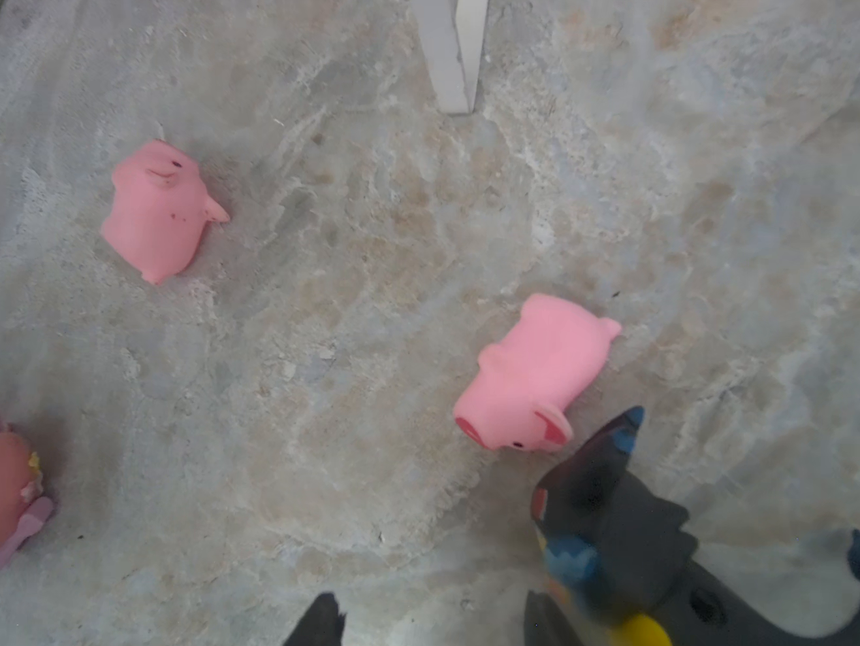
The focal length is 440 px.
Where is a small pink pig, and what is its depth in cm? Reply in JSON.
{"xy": [546, 361], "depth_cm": 11.5}
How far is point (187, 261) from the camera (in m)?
0.178
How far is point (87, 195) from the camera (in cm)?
20.6
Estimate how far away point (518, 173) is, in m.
0.157
